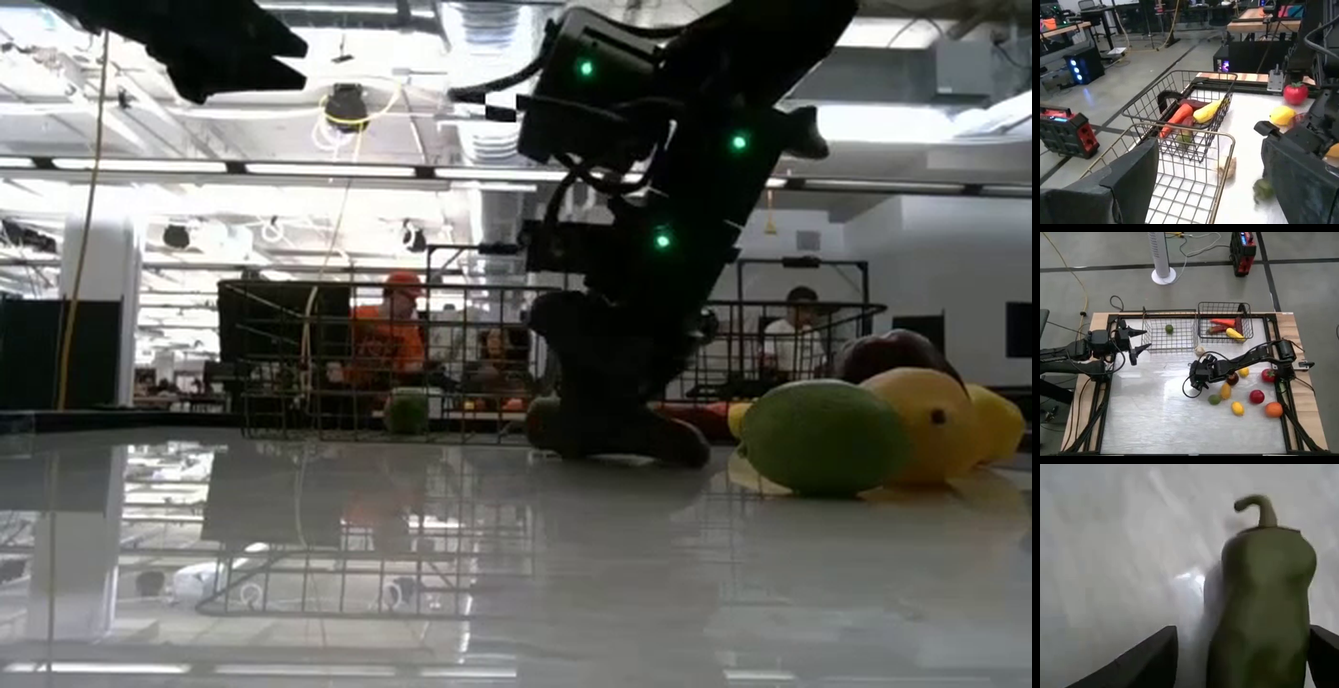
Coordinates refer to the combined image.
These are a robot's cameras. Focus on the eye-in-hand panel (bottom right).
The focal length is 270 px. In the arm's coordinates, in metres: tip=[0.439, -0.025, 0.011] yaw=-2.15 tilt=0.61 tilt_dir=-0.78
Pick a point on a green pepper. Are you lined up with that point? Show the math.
Green pepper: at (1262, 616)
Spot straight below the gripper: (1241, 638)
Error right in the image ≈ 0.003 m
Error up in the image ≈ 0.005 m
Image right, in the arm's axes = (cos(yaw), sin(yaw)) = (cos(-2.15), sin(-2.15)) = (-0.547, -0.837)
Image up, in the arm's axes = (-sin(yaw), cos(yaw)) = (0.837, -0.547)
Move = error right * image right + error up * image up = 0.003 * (-0.547, -0.837) + 0.005 * (0.837, -0.547) = (0.003, -0.005) m
Target = tip + move = (0.439, -0.025) + (0.003, -0.005) = (0.442, -0.030) m
Length of the move = sqrt(0.003^2 + (-0.005)^2) = 0.006 m
Lined up (within 0.02 m)? 0.006 < 0.02, so yes
